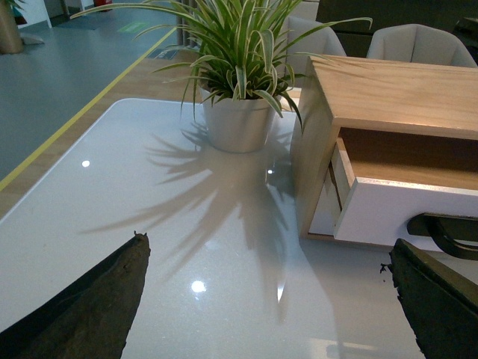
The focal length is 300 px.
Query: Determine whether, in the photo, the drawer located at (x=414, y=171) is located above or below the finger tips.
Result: above
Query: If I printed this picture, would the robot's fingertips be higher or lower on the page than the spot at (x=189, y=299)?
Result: higher
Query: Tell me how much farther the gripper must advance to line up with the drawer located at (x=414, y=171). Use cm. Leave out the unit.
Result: 27.5
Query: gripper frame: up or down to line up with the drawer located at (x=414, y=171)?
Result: down
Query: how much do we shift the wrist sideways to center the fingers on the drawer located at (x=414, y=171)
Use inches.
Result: 8.9 right
